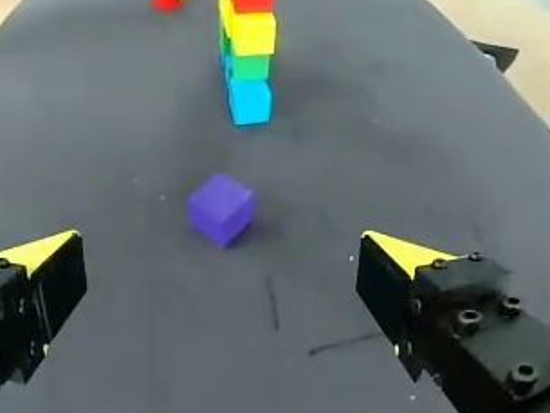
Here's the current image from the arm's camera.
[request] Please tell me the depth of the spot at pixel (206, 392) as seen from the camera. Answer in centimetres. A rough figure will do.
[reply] Roughly 19 centimetres.
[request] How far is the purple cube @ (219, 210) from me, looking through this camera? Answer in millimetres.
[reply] Roughly 232 millimetres from the viewpoint.
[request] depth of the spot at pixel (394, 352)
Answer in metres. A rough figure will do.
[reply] Maybe 0.21 metres.
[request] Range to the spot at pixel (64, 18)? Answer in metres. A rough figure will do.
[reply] Approximately 0.42 metres.
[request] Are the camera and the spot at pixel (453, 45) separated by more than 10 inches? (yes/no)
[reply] Yes.
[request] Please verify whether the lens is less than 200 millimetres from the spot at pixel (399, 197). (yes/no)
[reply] No.
